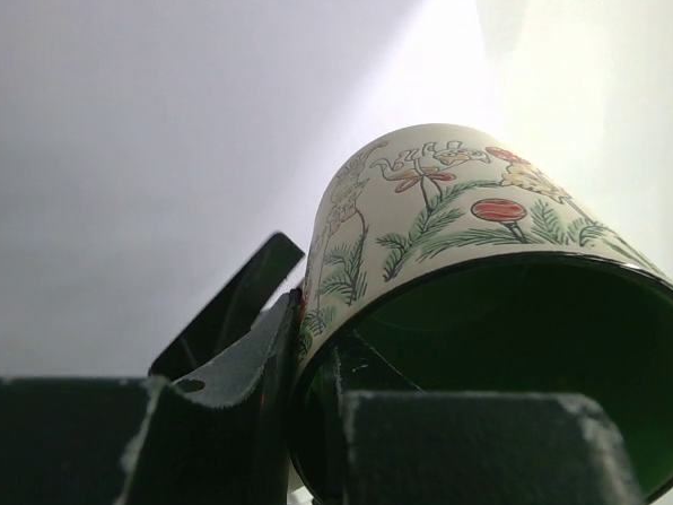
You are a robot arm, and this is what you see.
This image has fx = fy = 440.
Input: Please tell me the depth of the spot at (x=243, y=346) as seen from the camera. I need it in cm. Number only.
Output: 9.8
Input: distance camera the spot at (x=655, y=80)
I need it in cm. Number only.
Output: 76.5
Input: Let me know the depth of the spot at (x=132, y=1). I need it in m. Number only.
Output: 0.578
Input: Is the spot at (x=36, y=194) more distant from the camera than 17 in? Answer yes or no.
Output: yes
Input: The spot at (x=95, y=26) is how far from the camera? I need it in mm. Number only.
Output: 574
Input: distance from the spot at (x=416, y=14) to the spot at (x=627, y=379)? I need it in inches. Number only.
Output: 26.0
